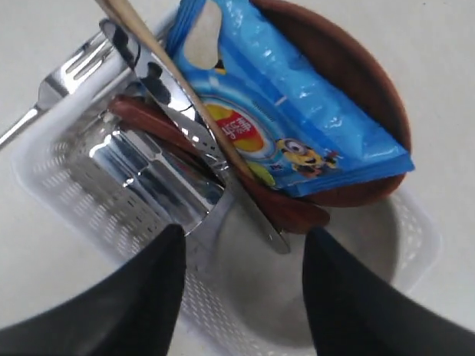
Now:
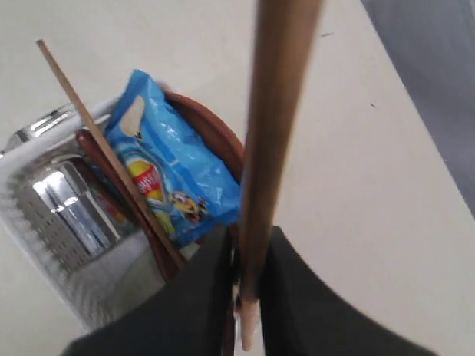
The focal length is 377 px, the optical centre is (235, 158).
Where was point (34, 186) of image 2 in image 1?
[91, 153]
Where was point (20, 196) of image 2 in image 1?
[74, 168]
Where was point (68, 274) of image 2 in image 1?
hidden
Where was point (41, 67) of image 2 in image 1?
out of view
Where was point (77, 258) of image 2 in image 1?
[156, 234]
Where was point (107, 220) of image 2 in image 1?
[187, 185]
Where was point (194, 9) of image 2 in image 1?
out of view
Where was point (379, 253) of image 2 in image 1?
out of view
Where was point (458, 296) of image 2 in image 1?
out of view
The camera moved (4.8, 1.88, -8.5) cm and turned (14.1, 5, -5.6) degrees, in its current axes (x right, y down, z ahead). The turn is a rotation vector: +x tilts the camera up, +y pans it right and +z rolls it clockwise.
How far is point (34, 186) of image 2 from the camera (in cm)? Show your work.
Same point in image 1: (91, 153)
Lens distortion: small
With the camera's turn undone = (91, 153) rotated by (-14.1, -5, 5.6) degrees = (44, 232)
Parallax in y = 232 - 186 = 46 px
Pixels from centre = 232 - 158 = 74 px
Depth = (focal length · move down - pixels from centre · move ahead) / parallax = (377 · 1.88 - 74 · (-8.5)) / 46 = (708.76 - (-629)) / 46 = 1337.76 / 46 = 29.1 cm
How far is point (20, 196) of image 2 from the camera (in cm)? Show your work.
Same point in image 1: (74, 168)
Lens distortion: small
With the camera's turn undone = (74, 168) rotated by (-14.1, -5, 5.6) degrees = (22, 247)
Parallax in y = 247 - 196 = 51 px
Pixels from centre = 247 - 158 = 89 px
Depth = (focal length · move down - pixels from centre · move ahead) / parallax = (377 · 1.88 - 89 · (-8.5)) / 51 = (708.76 - (-756.5)) / 51 = 1465.26 / 51 = 28.7 cm
